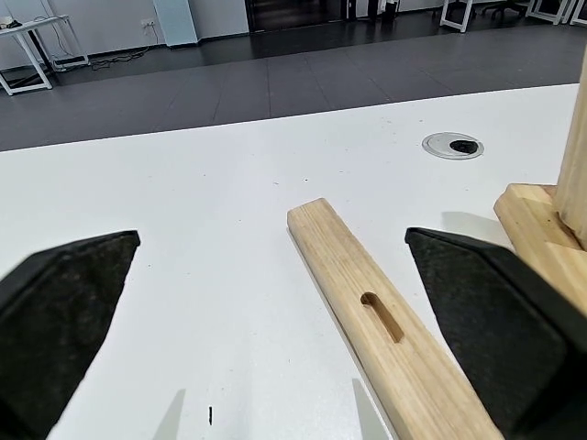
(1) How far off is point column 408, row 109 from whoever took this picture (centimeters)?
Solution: 40.3 centimeters.
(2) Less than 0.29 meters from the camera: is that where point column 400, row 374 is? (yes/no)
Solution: Yes.
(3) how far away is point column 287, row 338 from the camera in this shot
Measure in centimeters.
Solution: 17.9 centimeters.
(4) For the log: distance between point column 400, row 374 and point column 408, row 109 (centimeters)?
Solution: 38.1 centimeters.
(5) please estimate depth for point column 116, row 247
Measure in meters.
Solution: 0.087 meters.
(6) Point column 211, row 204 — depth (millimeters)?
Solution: 302 millimeters.
